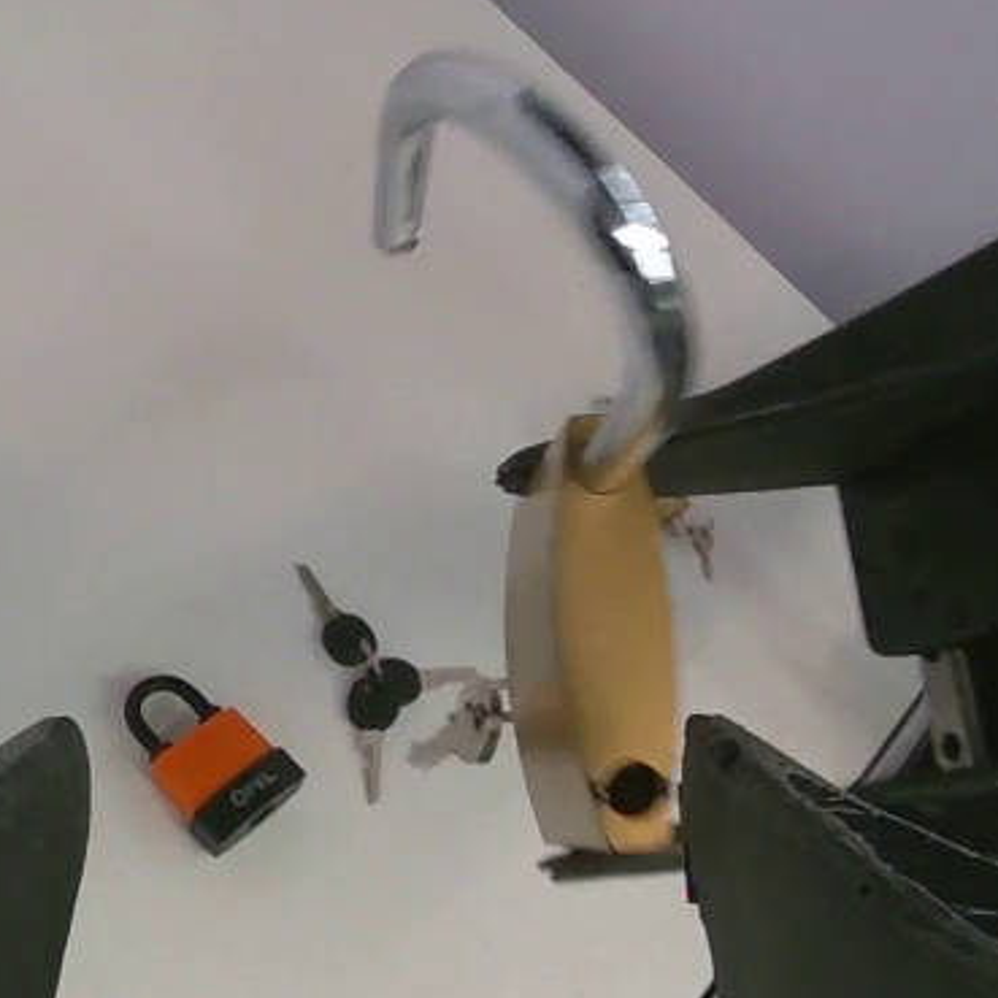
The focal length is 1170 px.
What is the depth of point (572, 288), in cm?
70.3
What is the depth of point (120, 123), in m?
0.630
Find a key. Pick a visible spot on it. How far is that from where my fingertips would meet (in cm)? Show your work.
Where the fingertips would meet: at (383, 738), depth: about 14.9 cm
Key: at (369, 704), depth: about 49.4 cm
Forward = object depth - fingertip depth = 49.4 - 14.9 = 34.5 cm
Right of the fingertips: about -0.9 cm
Down from the fingertips: about 2.7 cm
Total distance = sqrt(forward^2 + right^2 + down^2) = sqrt(34.5^2 + (-0.9)^2 + 2.7^2) = 34.6 cm
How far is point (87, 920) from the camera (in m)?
0.412
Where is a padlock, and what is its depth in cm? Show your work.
Position in the image: (225, 772)
Edge pixels: (160, 785), (241, 717)
Apparent size = sqrt((241 - 160)^2 + (785 - 717)^2) = 106 px
True size: about 4.0 cm
Distance from the camera = focal length * true size / apparent size = 1170 * 4.0 / 106 = 44.2 cm
